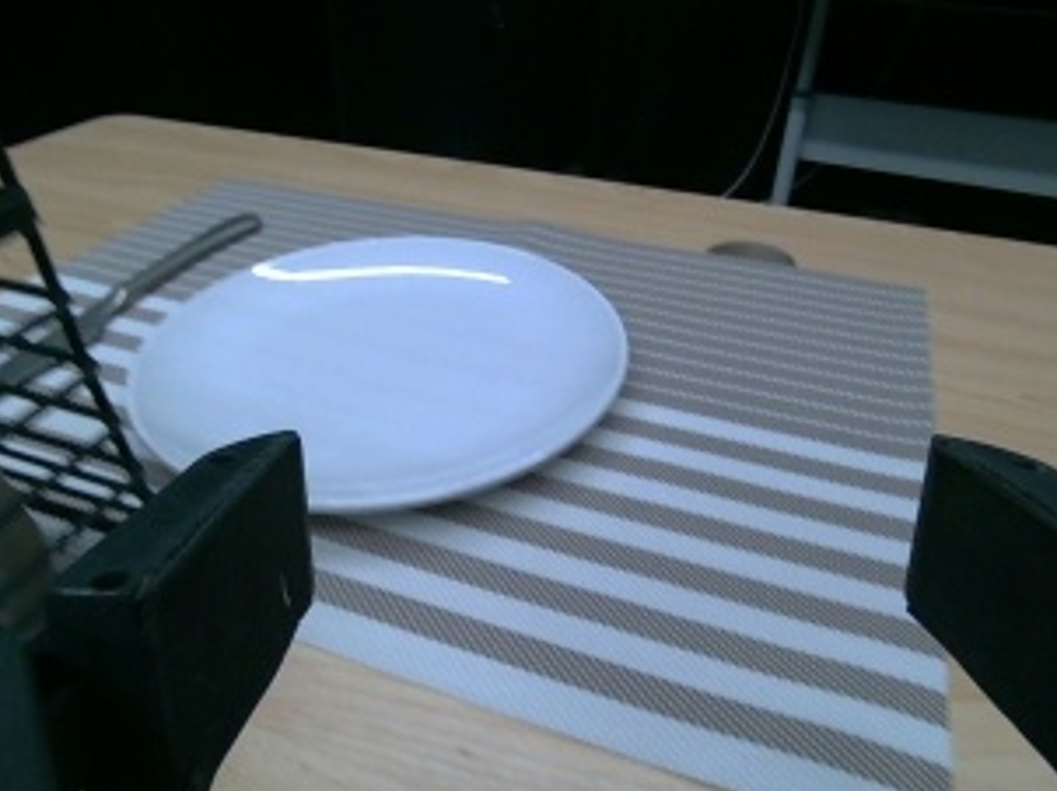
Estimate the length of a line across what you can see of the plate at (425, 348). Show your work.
Physical size ≈ 19.4 cm
Edge pixels: (131, 376), (624, 376)
Apparent size = 624 - 131 = 493 px
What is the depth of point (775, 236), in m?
0.448
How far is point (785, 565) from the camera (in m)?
0.246
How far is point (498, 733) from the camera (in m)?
0.200
